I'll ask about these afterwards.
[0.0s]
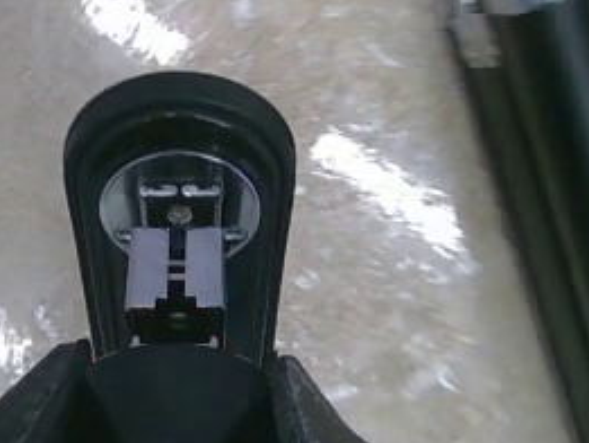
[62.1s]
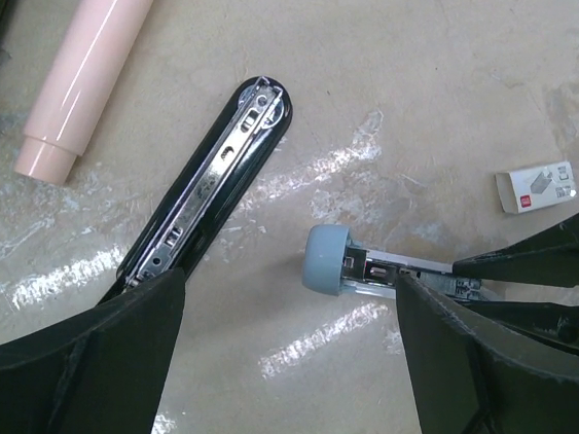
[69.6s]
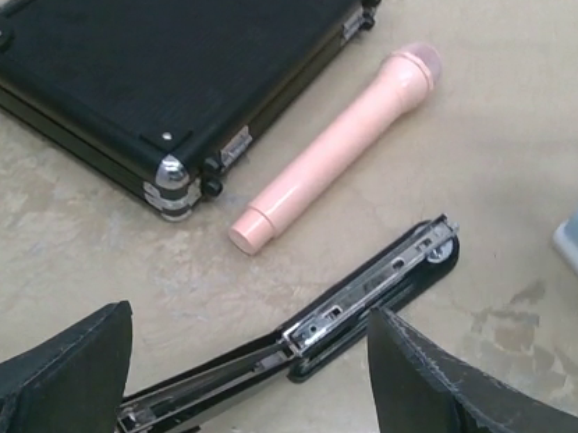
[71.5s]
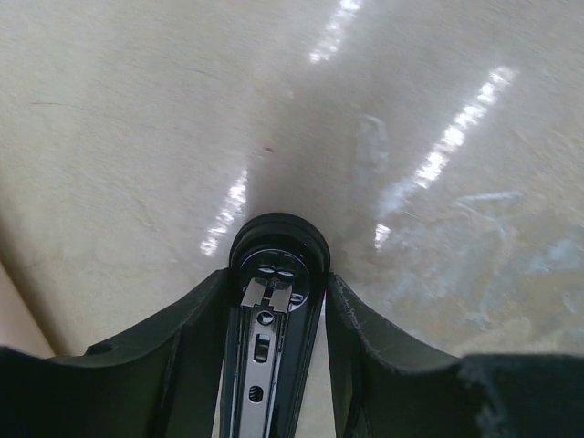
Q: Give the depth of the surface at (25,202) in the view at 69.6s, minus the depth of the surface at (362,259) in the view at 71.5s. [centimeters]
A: 23.7 cm
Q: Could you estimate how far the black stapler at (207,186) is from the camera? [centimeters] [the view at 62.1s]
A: 22.9 cm
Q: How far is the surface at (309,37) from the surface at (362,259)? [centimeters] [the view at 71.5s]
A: 8.7 cm
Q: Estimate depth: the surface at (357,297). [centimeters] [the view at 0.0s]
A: 27.0 cm
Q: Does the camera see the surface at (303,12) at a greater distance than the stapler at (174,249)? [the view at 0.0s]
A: Yes
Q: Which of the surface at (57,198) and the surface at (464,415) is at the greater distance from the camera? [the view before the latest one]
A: The surface at (57,198)
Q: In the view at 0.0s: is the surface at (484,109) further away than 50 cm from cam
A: No
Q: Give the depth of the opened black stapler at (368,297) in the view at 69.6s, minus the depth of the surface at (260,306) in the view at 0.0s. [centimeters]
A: 18.9 cm
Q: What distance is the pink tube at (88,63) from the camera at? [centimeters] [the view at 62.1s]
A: 22.4 cm
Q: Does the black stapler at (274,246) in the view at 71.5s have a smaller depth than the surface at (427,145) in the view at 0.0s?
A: Yes
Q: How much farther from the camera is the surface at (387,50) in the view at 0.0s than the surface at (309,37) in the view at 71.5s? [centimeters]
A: 13.8 cm
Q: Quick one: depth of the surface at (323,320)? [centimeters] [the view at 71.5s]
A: 9.5 cm
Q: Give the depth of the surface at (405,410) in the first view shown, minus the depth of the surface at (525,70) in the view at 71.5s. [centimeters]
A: 15.7 cm
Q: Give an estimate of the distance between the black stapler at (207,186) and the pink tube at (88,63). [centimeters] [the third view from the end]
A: 9.3 cm
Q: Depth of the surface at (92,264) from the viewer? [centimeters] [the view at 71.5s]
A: 15.9 cm
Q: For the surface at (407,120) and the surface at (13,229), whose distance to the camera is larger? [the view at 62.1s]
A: The surface at (407,120)
